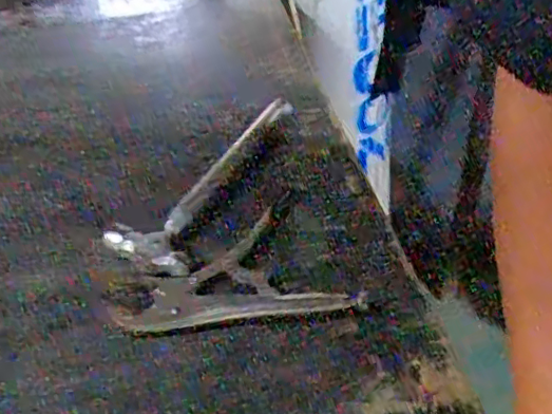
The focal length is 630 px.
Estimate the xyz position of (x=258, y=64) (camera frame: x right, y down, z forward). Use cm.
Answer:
(-3.1, -24.9, 110.7)

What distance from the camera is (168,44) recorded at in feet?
3.10

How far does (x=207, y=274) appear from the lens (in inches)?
21.94

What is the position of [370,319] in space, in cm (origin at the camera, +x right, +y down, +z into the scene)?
(7.7, 9.1, 51.2)

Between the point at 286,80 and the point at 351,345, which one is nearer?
the point at 351,345

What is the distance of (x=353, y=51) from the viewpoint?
1.17 meters

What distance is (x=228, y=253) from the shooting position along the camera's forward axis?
57.5 cm

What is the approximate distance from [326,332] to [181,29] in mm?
593

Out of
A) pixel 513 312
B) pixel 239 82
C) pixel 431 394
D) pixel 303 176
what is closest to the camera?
pixel 513 312

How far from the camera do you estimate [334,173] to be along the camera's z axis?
0.66 meters

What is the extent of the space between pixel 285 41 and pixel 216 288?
0.68 metres

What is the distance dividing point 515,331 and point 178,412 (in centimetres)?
24.5

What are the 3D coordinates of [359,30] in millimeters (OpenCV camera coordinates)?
(139, -295, 1054)

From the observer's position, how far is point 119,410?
47.0cm

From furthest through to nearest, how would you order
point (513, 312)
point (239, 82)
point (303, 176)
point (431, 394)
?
point (239, 82) > point (303, 176) > point (431, 394) > point (513, 312)

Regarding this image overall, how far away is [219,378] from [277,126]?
29.9 cm

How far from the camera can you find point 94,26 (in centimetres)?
88.5

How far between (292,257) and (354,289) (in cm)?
7.6

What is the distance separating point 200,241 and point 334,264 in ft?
0.41

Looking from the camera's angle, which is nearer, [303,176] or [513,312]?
[513,312]

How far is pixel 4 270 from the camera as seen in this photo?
526 mm

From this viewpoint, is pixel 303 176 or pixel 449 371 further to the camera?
pixel 303 176

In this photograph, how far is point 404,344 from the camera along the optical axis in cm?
49.6
